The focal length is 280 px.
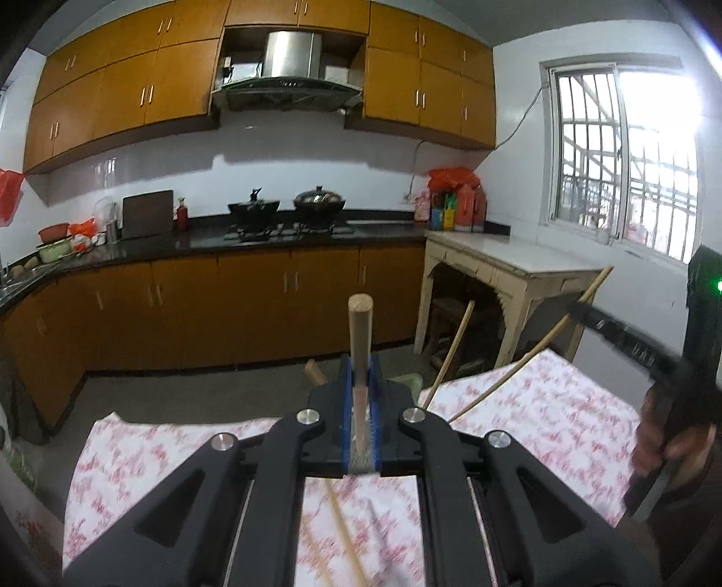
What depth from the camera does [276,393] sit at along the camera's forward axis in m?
1.382

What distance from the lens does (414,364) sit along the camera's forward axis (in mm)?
1678

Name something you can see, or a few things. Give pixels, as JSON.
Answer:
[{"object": "holder", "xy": [408, 383]}, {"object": "upright chopstick", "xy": [359, 334]}]

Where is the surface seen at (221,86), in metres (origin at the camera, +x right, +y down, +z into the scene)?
(-0.734, -1.103, 1.020)

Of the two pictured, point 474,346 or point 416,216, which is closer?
point 474,346

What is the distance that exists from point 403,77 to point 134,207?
6.504ft

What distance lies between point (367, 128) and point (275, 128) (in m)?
0.645

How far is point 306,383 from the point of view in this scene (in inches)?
58.29

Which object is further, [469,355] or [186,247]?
[469,355]

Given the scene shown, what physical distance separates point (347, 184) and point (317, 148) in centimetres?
34.7

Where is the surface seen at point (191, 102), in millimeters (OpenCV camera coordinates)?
(-930, -1058, 1032)

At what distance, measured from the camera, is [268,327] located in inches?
58.29

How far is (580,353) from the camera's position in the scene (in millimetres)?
1300

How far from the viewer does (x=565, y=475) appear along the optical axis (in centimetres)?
31.7

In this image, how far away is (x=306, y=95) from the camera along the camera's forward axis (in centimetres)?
129.5

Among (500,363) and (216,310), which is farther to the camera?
(216,310)

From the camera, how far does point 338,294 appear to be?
1.557 metres

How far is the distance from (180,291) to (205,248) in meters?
0.272
